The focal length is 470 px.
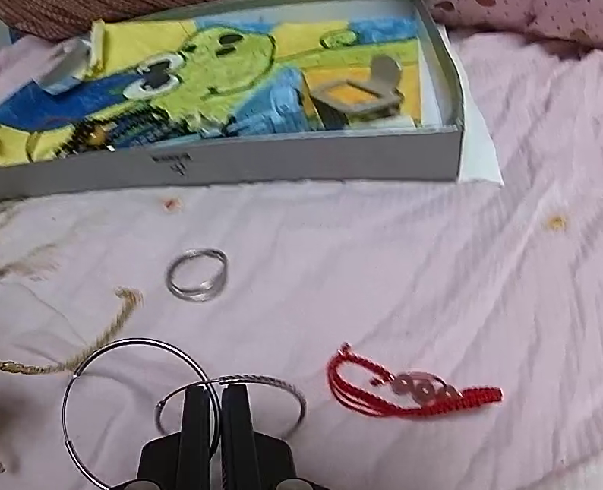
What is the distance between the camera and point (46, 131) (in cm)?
35.9

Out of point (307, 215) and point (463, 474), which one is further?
point (307, 215)

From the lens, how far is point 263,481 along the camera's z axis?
0.082 metres

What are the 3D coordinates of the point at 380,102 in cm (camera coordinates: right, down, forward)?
(4.4, -7.5, 24.0)

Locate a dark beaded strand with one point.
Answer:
(119, 128)

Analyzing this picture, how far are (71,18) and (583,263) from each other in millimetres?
632

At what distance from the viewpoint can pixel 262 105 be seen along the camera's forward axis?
0.267 meters

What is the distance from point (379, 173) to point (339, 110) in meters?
0.040

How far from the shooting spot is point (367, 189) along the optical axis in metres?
0.251

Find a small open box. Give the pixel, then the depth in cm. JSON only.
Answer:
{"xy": [362, 98], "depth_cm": 25.1}

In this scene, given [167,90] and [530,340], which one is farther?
[167,90]

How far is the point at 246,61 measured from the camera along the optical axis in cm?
38.5

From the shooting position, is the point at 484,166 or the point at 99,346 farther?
the point at 484,166

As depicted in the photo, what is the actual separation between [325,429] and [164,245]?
5.19 inches

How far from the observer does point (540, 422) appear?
0.143m

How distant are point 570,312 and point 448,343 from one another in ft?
0.193

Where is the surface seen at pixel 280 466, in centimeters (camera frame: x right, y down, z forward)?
(-0.3, 4.5, 8.9)

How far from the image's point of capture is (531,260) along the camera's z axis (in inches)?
7.76

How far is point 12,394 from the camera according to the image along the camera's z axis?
0.173 m
